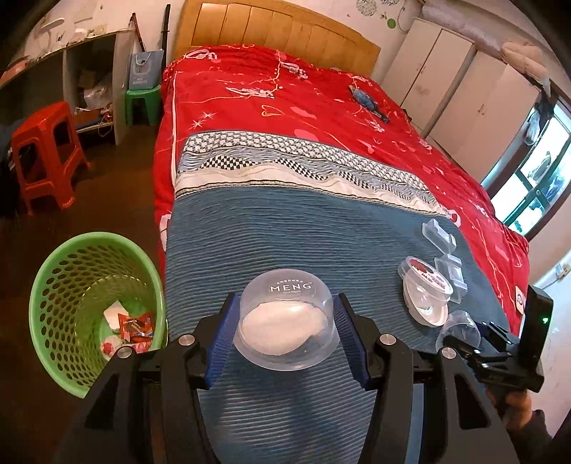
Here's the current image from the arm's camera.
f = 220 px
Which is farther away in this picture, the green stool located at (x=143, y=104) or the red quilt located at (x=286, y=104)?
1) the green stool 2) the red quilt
1)

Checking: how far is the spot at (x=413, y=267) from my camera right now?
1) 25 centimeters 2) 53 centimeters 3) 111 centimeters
1)

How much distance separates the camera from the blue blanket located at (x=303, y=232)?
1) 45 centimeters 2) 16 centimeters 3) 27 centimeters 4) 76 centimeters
3)

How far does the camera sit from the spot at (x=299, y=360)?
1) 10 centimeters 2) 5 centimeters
1)

